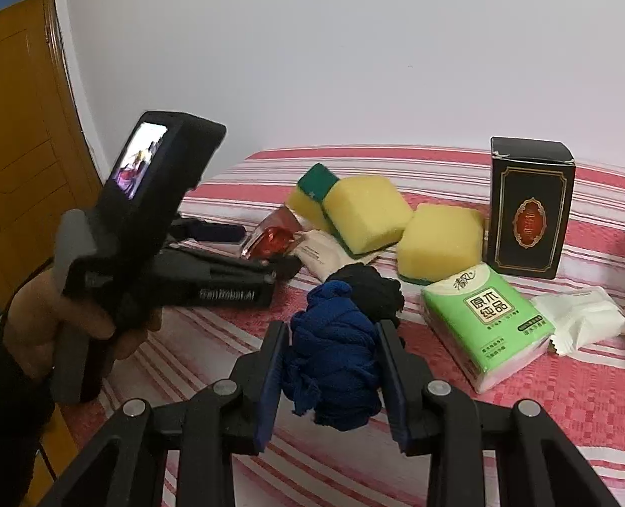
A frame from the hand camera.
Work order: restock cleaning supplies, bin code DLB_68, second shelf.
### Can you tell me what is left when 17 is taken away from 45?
28

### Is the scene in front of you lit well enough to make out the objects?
Yes, well enough lit

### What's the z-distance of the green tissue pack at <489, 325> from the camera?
14.4 cm

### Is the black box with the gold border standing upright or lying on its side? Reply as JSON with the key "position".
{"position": "upright"}

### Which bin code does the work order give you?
DLB_68

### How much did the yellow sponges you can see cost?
I can't tell what the sponges cost from a photo.

